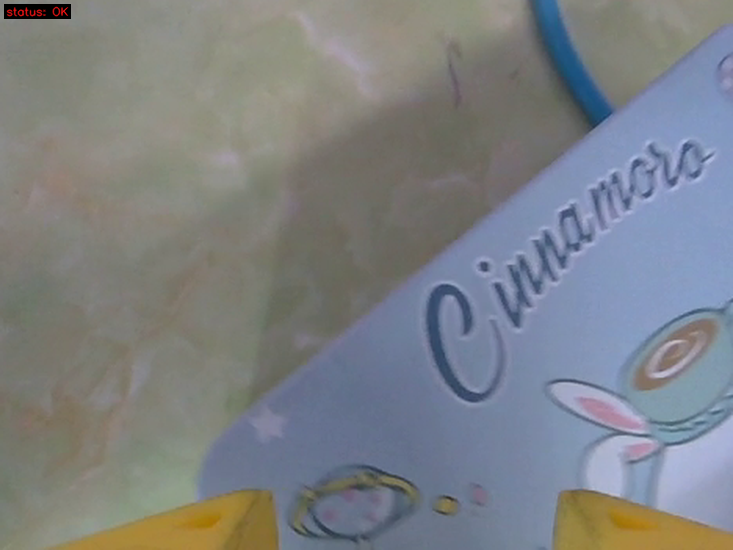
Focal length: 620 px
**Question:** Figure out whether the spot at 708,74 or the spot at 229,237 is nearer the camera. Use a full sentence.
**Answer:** For the spot at 229,237 versus the spot at 708,74, closer to the camera is the spot at 708,74.

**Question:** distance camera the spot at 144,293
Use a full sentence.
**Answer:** Along the camera's viewing axis, the spot at 144,293 is 186 mm out.

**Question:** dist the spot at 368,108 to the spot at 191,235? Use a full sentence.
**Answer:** The distance of the spot at 368,108 from the spot at 191,235 is about 72 mm.

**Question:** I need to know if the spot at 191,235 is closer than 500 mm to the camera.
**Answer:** yes

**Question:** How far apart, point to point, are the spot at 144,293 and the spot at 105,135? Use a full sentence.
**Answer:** Taking depth into account, the spot at 144,293 and the spot at 105,135 are 52 mm apart.

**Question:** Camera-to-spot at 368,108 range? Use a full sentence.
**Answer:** The distance from the camera to the spot at 368,108 comes out to 211 mm.

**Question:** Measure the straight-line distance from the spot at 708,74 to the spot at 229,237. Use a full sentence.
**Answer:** The distance separating the spot at 708,74 and the spot at 229,237 is roughly 136 mm.

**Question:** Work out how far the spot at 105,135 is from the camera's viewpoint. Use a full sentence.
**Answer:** The distance between the lens and the spot at 105,135 is 196 mm.

